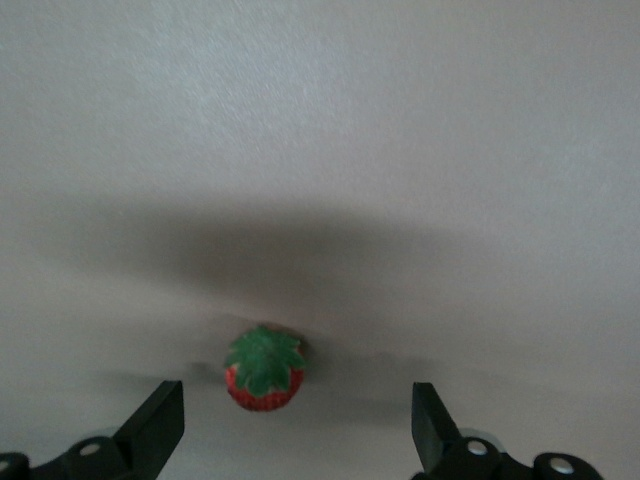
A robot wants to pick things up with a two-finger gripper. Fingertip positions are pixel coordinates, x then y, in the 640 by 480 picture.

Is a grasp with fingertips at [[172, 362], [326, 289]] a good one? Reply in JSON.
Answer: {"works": false, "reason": "slips"}

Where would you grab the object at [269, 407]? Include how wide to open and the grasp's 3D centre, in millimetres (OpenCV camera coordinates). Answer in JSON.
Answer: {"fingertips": [[198, 357], [330, 359]], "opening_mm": 55, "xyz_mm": [-24, 48, 161]}

